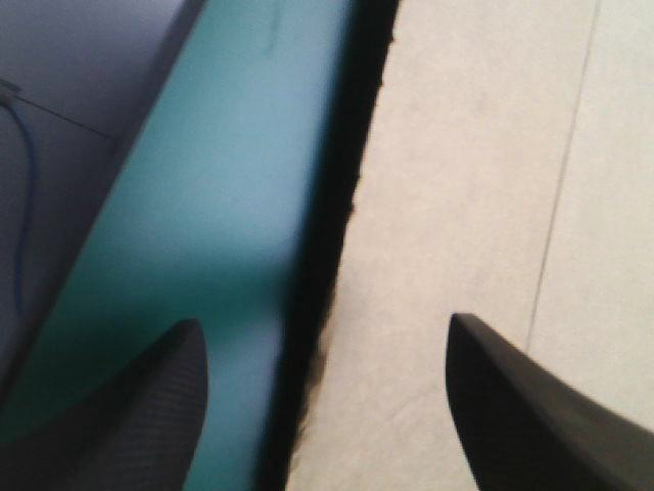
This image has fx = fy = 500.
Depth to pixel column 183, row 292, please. Looking through the camera, pixel column 183, row 292 is about 138 mm away.
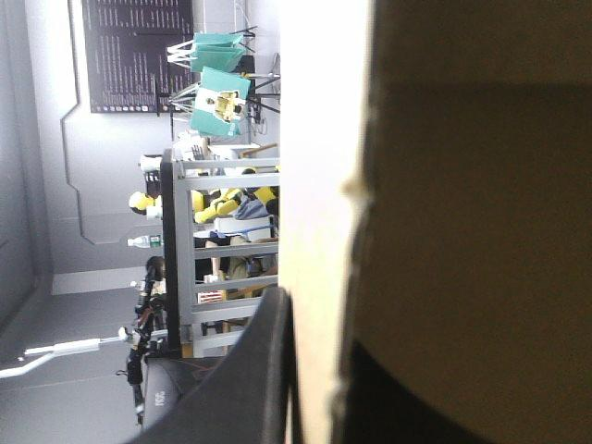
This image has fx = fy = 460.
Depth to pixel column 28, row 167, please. Looking through the camera, pixel column 28, row 167 is about 5373 mm away.
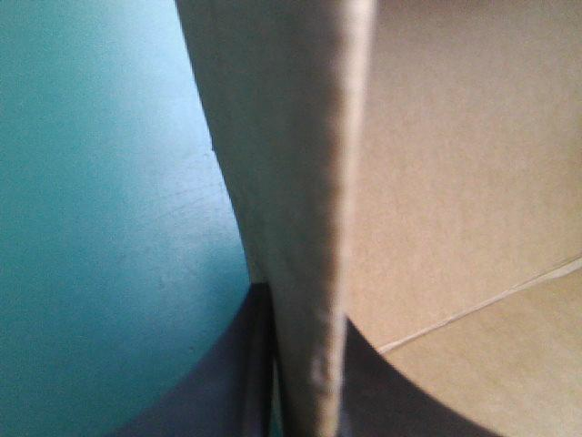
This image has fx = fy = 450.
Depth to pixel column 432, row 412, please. Looking through the camera, pixel column 432, row 412 is about 63 mm away.
